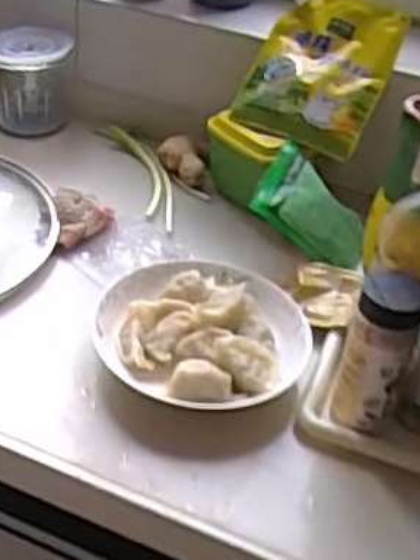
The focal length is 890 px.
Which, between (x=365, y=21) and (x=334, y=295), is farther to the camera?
(x=365, y=21)

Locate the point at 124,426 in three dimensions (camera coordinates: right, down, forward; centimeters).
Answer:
(-7.9, 13.5, 81.1)

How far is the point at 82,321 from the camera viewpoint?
2.925ft

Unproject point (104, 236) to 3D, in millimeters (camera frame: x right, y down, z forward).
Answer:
(-124, -50, 1023)

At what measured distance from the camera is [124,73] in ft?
4.050

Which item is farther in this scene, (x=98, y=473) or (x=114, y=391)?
(x=114, y=391)

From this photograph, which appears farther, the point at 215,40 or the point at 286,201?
the point at 215,40

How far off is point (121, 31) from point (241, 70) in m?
0.188

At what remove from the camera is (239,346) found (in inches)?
32.76

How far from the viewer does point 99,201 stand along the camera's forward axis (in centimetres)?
104.2

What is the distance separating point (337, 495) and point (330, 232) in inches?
12.81

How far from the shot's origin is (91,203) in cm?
102.5

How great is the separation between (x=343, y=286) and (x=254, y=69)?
32.2 centimetres

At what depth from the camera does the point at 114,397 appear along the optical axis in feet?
2.710

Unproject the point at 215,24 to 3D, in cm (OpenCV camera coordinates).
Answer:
(0.5, -32.9, 114.4)

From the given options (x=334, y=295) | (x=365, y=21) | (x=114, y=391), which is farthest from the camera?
(x=365, y=21)

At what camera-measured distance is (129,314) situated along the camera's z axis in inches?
34.95

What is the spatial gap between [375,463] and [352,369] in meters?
0.084

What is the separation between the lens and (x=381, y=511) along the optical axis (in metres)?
0.749

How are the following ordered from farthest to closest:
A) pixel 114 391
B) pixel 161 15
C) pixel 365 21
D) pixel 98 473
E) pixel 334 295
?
1. pixel 161 15
2. pixel 365 21
3. pixel 334 295
4. pixel 114 391
5. pixel 98 473

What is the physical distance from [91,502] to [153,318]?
200 millimetres

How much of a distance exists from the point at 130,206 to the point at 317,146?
0.764 ft

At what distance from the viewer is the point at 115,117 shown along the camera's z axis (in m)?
1.264
